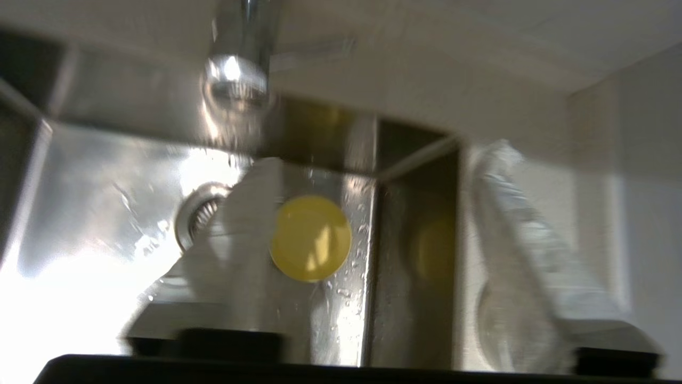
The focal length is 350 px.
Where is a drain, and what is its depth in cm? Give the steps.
Position in the image: (200, 206)
Opposite edges: (177, 239), (216, 183)
Span in the image = √((216 - 177)² + (239 - 183)²) = 68 px
Physical span ≈ 9.6 cm
Depth = focal length · physical span / span in the image = 350 · 9.6 / 68 = 49.4 cm
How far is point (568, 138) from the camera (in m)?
0.45
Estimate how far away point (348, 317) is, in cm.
53.6
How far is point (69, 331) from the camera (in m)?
0.43
